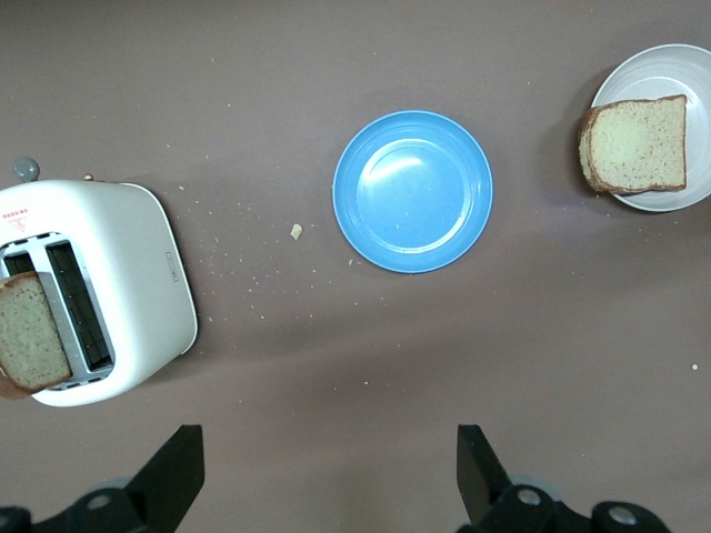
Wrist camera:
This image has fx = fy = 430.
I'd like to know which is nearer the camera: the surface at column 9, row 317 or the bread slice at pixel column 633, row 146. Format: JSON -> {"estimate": "surface at column 9, row 317"}
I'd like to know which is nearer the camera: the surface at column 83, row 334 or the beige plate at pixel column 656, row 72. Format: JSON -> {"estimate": "surface at column 83, row 334"}
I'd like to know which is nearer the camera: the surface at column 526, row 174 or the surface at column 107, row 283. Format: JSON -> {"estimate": "surface at column 107, row 283"}
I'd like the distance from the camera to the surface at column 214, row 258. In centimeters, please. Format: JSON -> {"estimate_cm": 56}
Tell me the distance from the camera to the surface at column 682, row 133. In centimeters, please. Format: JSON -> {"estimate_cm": 52}
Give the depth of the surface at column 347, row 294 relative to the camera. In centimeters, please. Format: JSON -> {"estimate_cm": 57}
